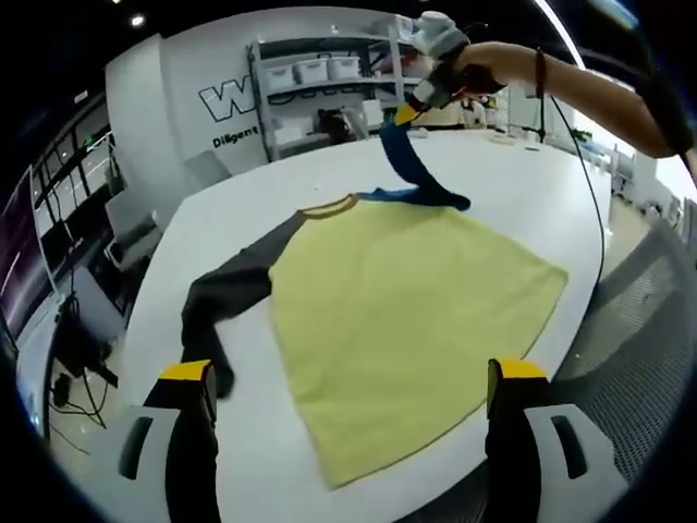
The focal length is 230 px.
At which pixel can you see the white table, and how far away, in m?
(523,185), 0.492 m

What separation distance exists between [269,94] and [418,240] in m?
2.06

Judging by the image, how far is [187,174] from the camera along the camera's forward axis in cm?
175.7

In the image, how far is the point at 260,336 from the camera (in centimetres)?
23.6

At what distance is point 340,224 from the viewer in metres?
0.40

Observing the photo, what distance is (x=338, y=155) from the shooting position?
34.98 inches

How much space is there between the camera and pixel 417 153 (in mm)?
792

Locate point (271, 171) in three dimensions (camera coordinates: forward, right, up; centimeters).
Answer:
(83.7, -32.6, 36.0)

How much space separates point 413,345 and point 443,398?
0.198 ft

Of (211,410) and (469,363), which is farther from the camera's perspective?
(469,363)

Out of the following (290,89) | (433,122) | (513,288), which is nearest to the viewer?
(513,288)

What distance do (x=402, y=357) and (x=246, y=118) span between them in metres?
2.77

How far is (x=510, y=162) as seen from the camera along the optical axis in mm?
676

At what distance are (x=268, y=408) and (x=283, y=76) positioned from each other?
237.2 centimetres

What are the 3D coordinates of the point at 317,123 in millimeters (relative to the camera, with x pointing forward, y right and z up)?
(2273, -404, 1564)

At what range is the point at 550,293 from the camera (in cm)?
21.5

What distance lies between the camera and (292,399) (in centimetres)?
17.6

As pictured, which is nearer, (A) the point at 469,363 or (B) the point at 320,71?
(A) the point at 469,363
